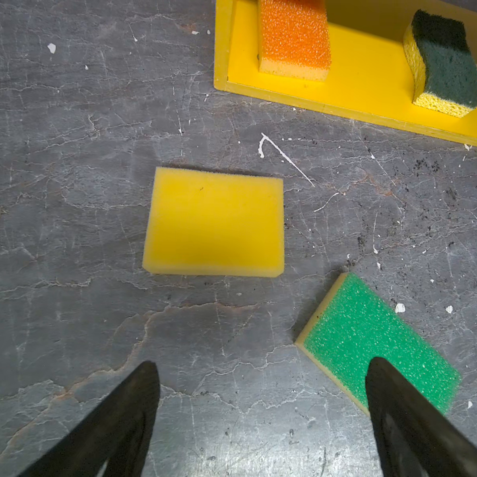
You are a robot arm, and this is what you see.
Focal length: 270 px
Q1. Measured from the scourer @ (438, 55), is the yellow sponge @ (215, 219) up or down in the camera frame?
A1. down

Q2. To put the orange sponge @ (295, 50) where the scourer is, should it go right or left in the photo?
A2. right

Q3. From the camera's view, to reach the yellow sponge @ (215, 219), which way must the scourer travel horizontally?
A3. left

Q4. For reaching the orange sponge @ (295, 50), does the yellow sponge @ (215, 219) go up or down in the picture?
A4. up

